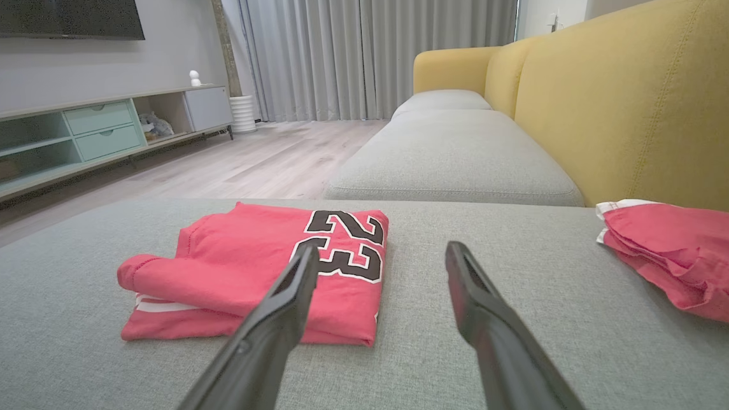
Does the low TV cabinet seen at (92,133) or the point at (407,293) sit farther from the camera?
It's the low TV cabinet seen at (92,133).
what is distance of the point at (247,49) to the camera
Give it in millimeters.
3815 mm, roughly.
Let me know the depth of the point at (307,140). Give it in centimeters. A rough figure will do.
Depth: 286 cm.
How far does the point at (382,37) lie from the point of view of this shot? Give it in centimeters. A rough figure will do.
Depth: 342 cm.
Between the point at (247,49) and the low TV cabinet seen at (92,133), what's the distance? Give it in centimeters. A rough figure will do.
Straight line: 240 cm.
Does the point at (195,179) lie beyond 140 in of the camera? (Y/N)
N
